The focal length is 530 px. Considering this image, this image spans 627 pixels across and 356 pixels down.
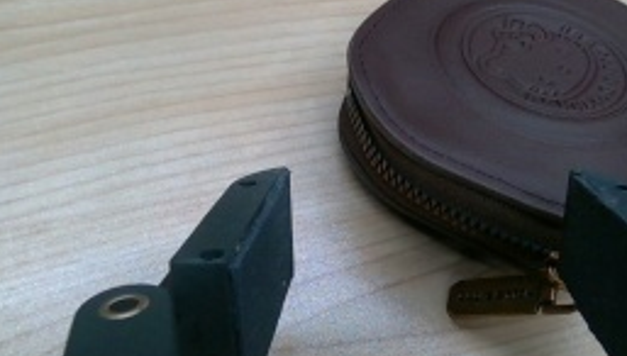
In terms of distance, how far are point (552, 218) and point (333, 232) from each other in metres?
0.056

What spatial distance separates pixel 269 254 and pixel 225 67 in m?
0.101

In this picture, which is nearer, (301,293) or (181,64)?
(301,293)

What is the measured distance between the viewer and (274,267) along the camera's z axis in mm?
89

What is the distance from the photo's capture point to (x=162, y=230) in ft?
0.455

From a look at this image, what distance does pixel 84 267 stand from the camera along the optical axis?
13.2 centimetres

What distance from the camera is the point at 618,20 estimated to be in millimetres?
153

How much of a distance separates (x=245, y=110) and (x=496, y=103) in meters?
0.075

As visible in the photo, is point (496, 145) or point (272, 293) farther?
point (496, 145)

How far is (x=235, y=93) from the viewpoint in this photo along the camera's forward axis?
0.167 metres

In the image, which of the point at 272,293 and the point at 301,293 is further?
the point at 301,293

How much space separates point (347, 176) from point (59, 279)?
2.95 inches

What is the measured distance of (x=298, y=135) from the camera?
15.9 cm

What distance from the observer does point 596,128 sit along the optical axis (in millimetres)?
124

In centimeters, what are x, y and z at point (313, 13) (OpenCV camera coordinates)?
(0.1, -5.9, 19.2)

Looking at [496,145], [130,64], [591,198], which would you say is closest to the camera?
[591,198]

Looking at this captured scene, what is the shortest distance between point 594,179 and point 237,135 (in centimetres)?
10.0

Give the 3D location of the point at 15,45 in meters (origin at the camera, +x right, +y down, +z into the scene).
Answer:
(-0.090, -0.041, 0.174)

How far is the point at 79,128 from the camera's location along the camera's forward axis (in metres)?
0.156

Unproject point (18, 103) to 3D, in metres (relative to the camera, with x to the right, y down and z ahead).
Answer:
(-0.083, -0.021, 0.160)

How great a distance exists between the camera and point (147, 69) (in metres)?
0.171

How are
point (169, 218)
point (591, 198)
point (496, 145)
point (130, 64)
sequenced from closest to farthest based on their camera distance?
point (591, 198) → point (496, 145) → point (169, 218) → point (130, 64)

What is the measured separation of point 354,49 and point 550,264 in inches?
2.80
